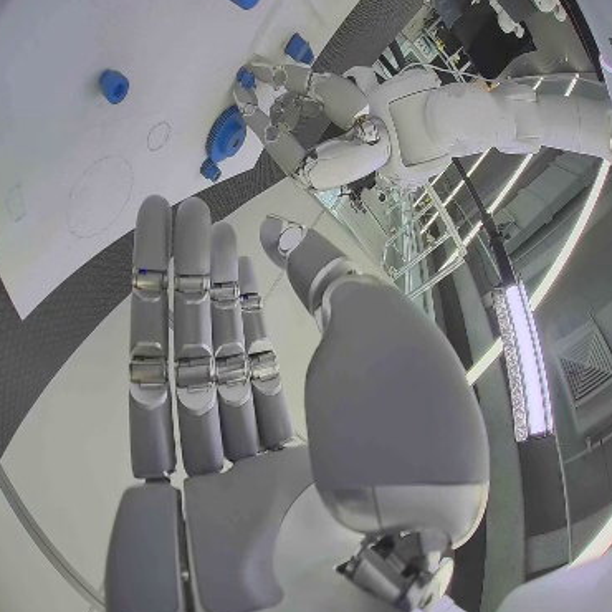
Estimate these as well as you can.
1. Estimate depth: the surface at [230, 192]. Use m.
About 0.400 metres
2. How far back from the lens is the surface at [143, 181]? Use m.
About 0.164 metres
3. Work out how far the surface at [136, 167] is from the camera's viewpoint. Use m.
About 0.146 metres
4. Please tell me the depth of the surface at [209, 171] as seen from the camera. Use m.
About 0.238 metres
5. Which is the more faraway one, the surface at [151, 182] or the surface at [194, 159]?
The surface at [194, 159]
6. Is the surface at [214, 159] in excess of 0.1 metres from the lens?
Yep
